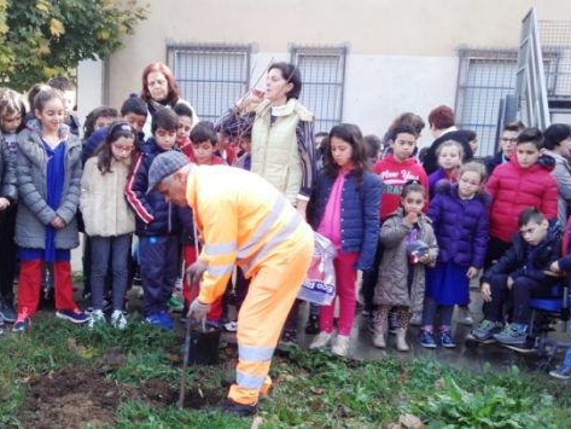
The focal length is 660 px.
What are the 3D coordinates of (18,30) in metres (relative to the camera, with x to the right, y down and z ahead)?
(-3.71, -2.56, 8.98)

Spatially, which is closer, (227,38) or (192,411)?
(192,411)

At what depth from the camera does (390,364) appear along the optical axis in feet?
16.0

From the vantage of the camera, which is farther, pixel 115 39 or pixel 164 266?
pixel 115 39

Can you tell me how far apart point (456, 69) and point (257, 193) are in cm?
806

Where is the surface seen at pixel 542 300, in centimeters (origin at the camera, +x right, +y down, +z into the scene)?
(195, 65, 519)

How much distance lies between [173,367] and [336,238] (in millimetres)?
1536

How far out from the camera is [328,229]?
16.5 ft

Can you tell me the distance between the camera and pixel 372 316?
5.68m

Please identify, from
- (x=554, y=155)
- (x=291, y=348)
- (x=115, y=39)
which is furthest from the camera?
(x=115, y=39)

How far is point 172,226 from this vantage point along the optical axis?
5.20 m

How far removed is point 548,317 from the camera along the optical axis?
5.27 m

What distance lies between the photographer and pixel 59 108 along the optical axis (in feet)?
16.4

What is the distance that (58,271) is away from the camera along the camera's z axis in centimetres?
522

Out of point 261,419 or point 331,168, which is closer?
point 261,419

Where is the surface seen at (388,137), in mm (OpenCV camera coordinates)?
(1072, -811, 7030)

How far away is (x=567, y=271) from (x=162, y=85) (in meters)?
3.54

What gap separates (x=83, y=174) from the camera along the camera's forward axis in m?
5.17

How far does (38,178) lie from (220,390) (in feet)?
7.19

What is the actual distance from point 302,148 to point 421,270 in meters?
1.42

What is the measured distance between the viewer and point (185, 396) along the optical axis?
408cm

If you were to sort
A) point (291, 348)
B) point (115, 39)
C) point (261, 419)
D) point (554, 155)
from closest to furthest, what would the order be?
point (261, 419) → point (291, 348) → point (554, 155) → point (115, 39)

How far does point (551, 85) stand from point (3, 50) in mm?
8268
